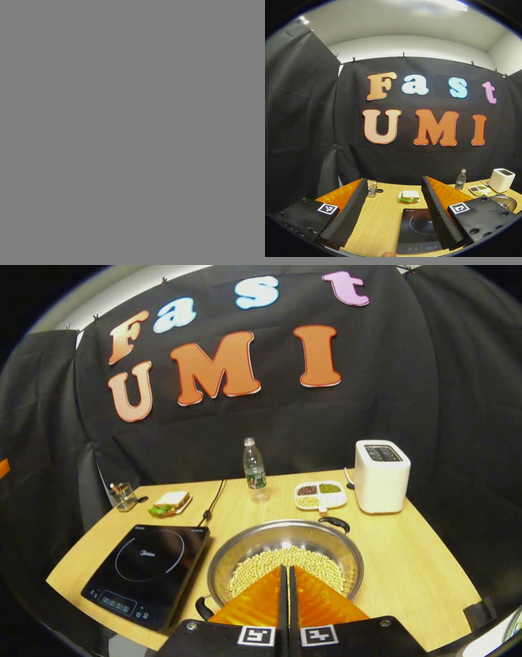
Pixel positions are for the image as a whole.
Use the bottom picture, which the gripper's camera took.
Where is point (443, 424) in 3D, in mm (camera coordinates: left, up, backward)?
(-801, 212, -681)

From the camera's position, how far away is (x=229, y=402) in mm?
846

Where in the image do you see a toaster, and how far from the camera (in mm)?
[382,466], 438 mm

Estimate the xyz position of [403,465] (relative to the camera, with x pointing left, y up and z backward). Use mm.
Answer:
(-332, -7, -420)

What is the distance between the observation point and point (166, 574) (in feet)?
1.158

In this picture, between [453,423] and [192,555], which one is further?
[453,423]

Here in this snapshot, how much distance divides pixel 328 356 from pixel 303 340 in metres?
0.127

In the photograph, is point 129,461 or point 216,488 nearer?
point 216,488

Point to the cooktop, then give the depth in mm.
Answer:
(148, 566), 370 mm

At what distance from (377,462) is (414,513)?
20.9 cm

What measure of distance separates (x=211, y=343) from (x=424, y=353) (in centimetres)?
94.3

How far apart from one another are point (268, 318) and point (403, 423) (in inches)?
30.39

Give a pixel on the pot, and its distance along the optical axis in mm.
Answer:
[284,556], 416 mm

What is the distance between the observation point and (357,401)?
77.9 centimetres

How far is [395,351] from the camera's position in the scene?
66.7 cm

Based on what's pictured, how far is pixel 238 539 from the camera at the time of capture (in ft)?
1.350

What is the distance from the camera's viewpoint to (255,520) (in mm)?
580

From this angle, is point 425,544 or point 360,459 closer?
point 425,544

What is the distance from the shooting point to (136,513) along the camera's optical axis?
0.679 meters

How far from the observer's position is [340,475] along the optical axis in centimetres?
76.7
